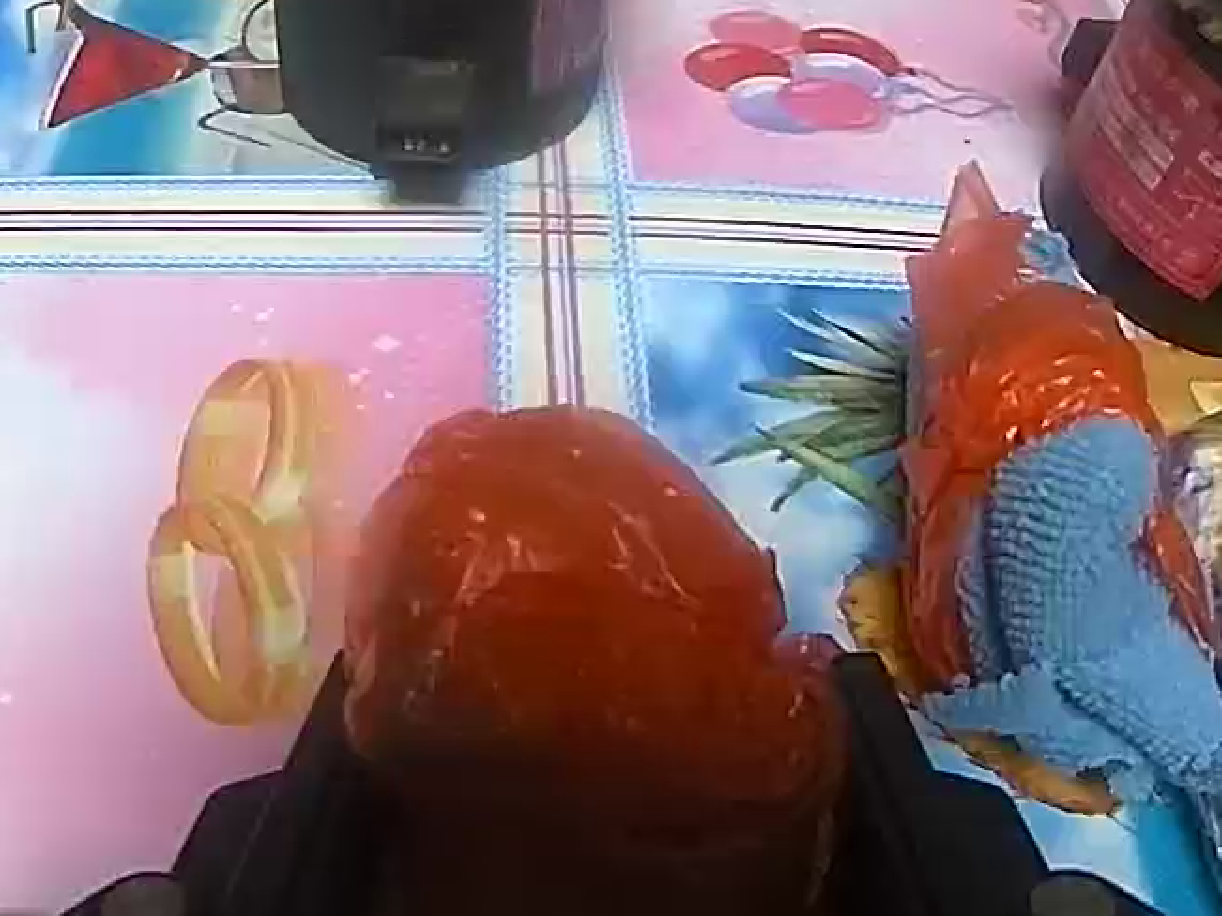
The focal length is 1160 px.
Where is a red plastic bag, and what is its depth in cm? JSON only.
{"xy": [607, 744], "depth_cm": 9.5}
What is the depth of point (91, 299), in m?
0.164
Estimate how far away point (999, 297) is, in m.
0.139
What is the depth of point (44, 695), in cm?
12.4
